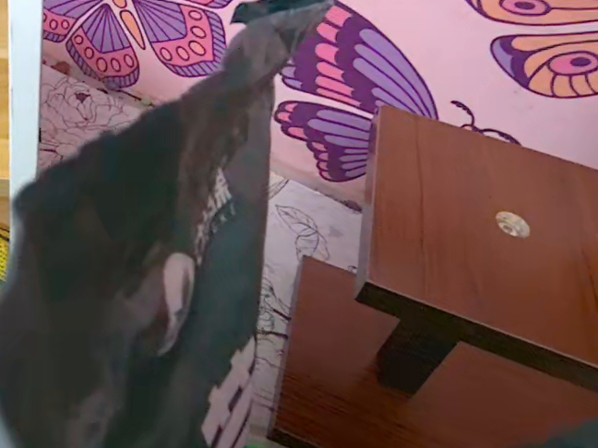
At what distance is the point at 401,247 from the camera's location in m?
0.363

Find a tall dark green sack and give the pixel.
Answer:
(129, 291)

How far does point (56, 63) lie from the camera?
665 mm

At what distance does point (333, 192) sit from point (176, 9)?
22.9 cm

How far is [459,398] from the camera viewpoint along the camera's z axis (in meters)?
0.510

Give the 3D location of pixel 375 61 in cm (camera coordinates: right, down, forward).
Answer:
(5.8, -13.2, 57.8)

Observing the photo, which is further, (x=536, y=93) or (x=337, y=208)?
(x=337, y=208)

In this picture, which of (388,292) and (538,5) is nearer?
(388,292)

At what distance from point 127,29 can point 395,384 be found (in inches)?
15.47

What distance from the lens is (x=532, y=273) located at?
38.2 centimetres

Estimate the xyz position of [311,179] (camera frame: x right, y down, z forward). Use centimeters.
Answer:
(0.6, -4.3, 66.5)

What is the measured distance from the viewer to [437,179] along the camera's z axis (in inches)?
16.09

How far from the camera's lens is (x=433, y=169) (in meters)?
0.414

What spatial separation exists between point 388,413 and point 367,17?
0.954ft

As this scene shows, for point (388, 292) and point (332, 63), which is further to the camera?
point (332, 63)

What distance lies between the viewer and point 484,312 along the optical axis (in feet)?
1.158

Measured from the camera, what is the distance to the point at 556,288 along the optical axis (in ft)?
1.243

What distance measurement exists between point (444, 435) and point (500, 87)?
0.834ft
